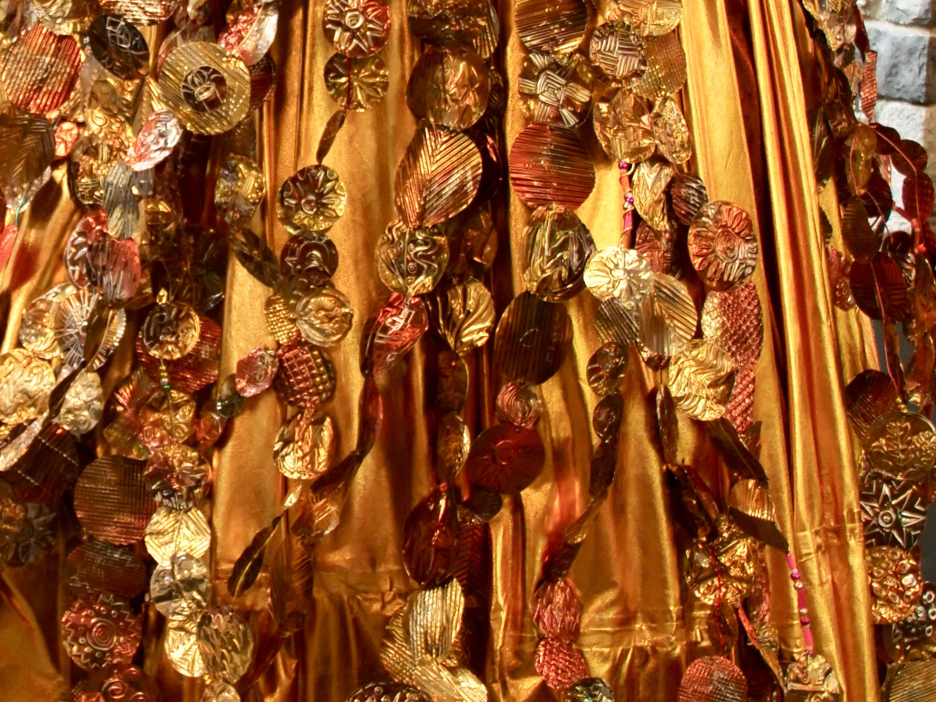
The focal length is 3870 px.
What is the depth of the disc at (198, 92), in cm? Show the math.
Opposite edges: (204, 37), (204, 135)
Actual size ≈ 9.3 cm
Size in the image = 135 − 37 = 98 px
Depth = focal length × actual size ÷ size in the image = 3870 × 9.3 ÷ 98 = 367.3 cm
